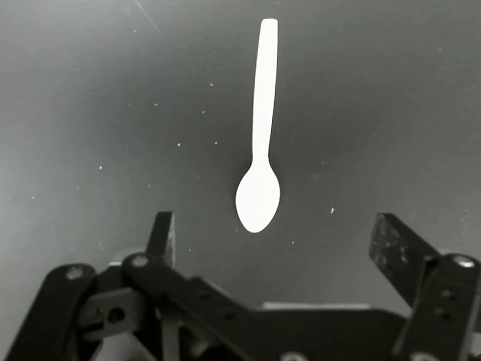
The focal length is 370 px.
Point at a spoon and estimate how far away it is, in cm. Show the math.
Position in the image: (264, 96)
Edge pixels: (252, 232), (277, 62)
Size in the image = sqrt((277 - 252)**2 + (232 - 62)**2) = 172 px
True size ~ 12.3 cm
Depth = focal length * true size / size in the image = 370 * 12.3 / 172 = 26.5 cm
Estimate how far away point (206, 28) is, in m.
0.232
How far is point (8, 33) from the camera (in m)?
0.224
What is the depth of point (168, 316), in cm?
9.3
